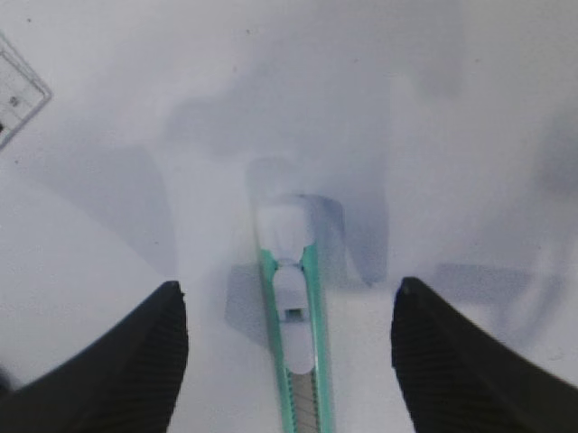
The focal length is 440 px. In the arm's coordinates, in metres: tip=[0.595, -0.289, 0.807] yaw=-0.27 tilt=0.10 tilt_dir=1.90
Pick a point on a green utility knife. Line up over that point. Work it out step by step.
Green utility knife: pixel (293, 315)
Spot straight below the gripper: (286, 292)
Error right in the picture ≈ 0.002 m
Error up in the picture ≈ -0.008 m
Picture right, in the arm's axes = (cos(yaw), sin(yaw)) = (cos(-0.27), sin(-0.27)) = (0.964, -0.267)
Picture up, in the arm's axes = (-sin(yaw), cos(yaw)) = (0.267, 0.964)
Move = error right × picture right + error up × picture up = 0.002 × (0.964, -0.267) + (-0.008) × (0.267, 0.964) = (0.000, -0.008) m
Target = tip + move = (0.595, -0.289) + (0.000, -0.008) = (0.595, -0.297) m
Length of the move = √(0.000² + (-0.008)²) = 0.008 m
Lined up before the move (within 0.02 m)? 0.008 < 0.02, so yes
